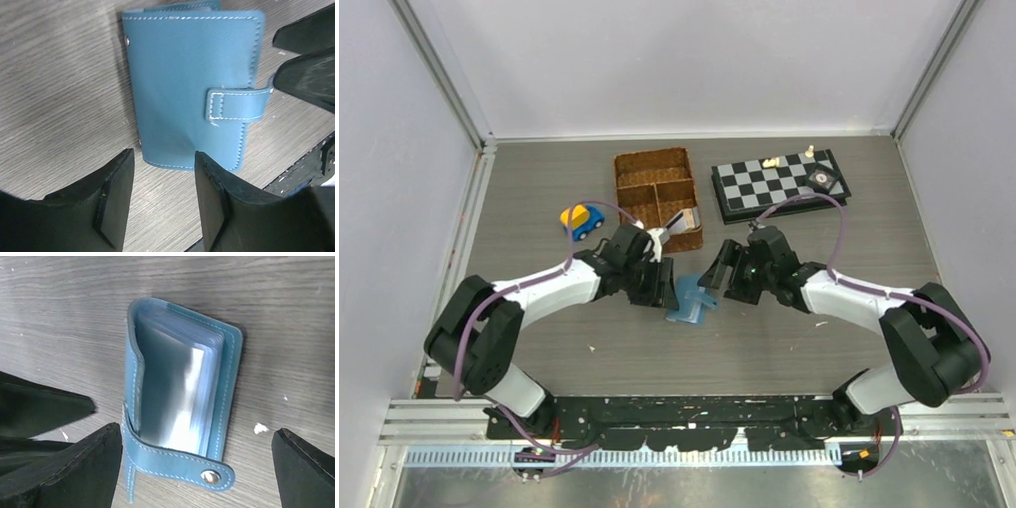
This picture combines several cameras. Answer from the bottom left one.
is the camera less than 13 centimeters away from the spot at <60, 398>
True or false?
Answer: False.
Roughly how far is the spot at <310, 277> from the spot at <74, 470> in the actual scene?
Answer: Around 123 millimeters.
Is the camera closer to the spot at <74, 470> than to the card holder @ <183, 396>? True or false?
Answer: True.
